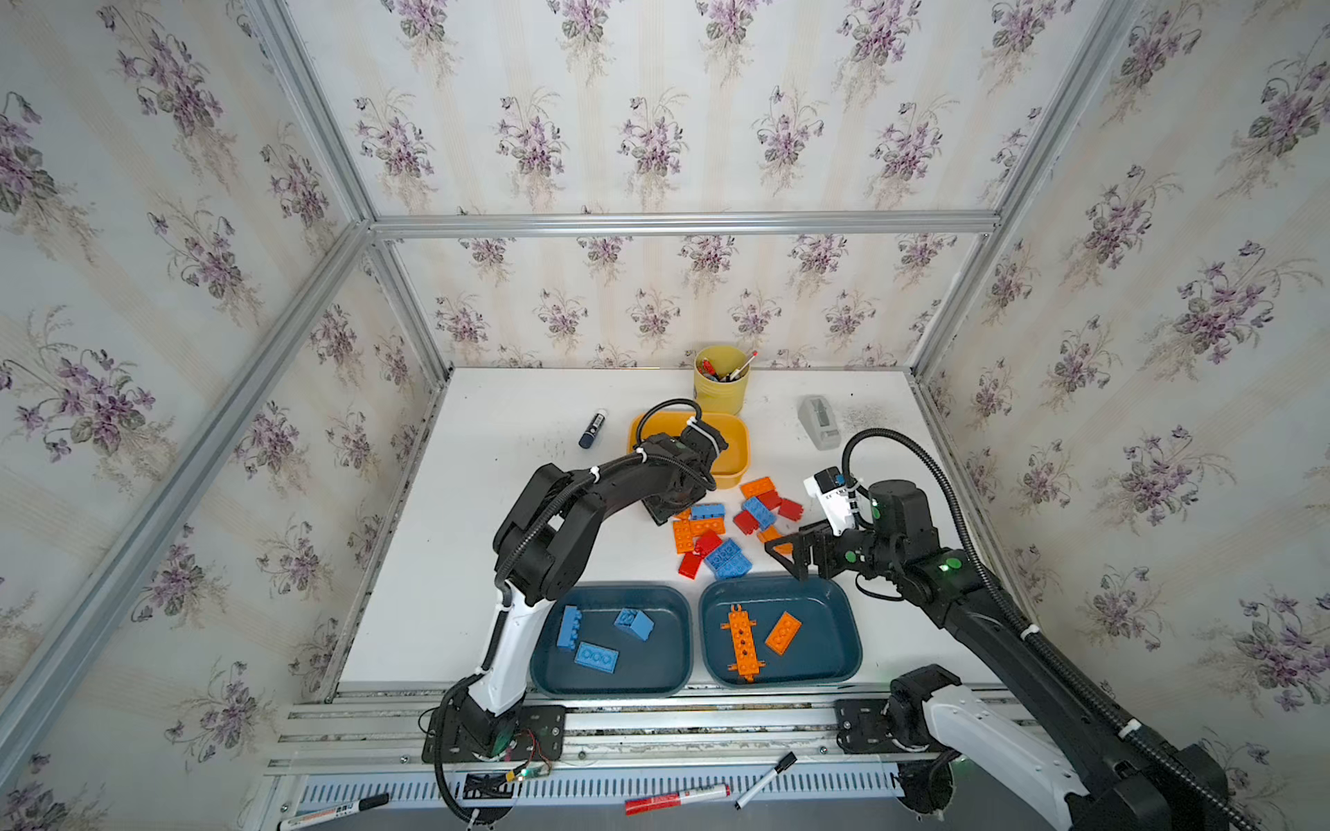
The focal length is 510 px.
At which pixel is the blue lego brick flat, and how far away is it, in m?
(567, 640), 0.798 m
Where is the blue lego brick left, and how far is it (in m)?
(600, 657), 0.804 m
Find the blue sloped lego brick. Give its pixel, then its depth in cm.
(637, 622), 81.4 cm
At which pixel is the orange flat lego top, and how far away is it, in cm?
(760, 486), 101.9 cm
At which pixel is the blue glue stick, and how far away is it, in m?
(593, 426), 1.095 m
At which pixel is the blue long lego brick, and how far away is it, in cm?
(766, 517), 96.2 cm
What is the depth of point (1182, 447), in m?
0.675
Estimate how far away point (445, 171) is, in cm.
91.4
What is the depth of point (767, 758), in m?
0.725
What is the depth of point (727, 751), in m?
0.735
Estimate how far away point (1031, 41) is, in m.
0.790
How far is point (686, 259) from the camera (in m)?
1.076
